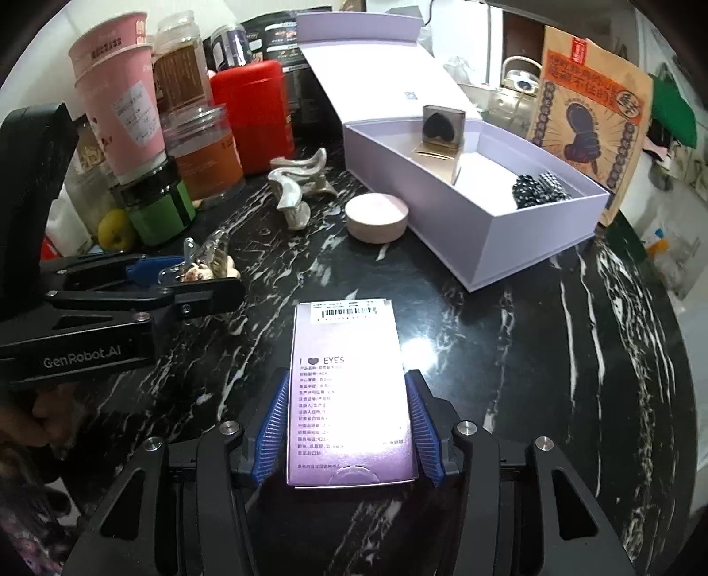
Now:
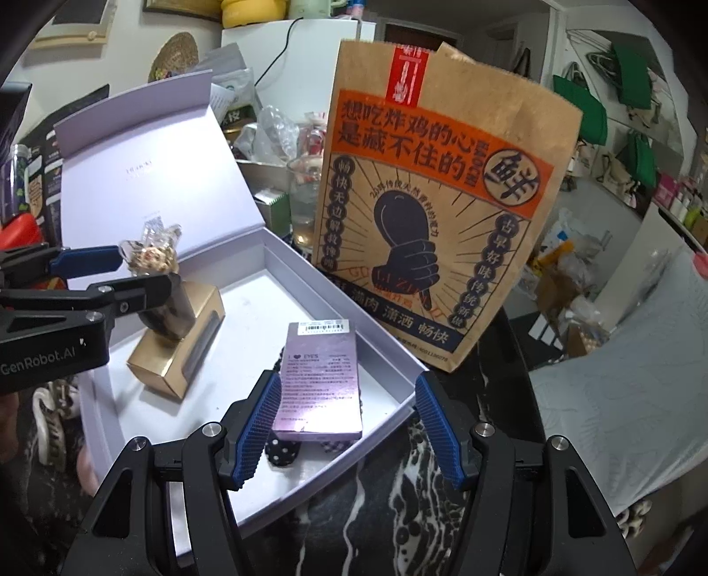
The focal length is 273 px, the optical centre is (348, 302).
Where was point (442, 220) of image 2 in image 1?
[600, 121]
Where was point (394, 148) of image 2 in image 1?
[575, 82]
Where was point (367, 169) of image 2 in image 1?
[562, 90]
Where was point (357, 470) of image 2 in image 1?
[576, 249]
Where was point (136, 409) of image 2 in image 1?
hidden
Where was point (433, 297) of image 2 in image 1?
[598, 165]
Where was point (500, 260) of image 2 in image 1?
[629, 145]
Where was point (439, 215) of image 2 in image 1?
[598, 118]
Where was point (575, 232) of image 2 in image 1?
[670, 232]
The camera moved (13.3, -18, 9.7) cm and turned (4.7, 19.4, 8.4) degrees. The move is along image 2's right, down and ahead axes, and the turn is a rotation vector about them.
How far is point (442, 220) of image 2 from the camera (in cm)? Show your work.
Match in image 1: (600, 121)
Lens distortion: too large to triangulate
Depth ≈ 16.1 cm
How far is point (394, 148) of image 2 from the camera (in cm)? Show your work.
Match in image 1: (575, 82)
Lens distortion: too large to triangulate
Depth ≈ 14.7 cm
